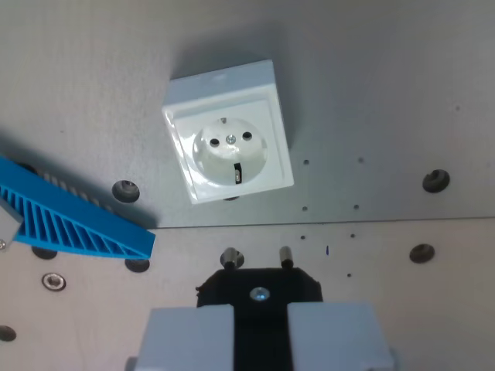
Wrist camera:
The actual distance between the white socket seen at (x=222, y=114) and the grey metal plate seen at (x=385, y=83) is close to 104 millimetres.
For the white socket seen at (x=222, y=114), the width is 57 millimetres.
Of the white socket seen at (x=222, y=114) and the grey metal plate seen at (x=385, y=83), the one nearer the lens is the white socket.
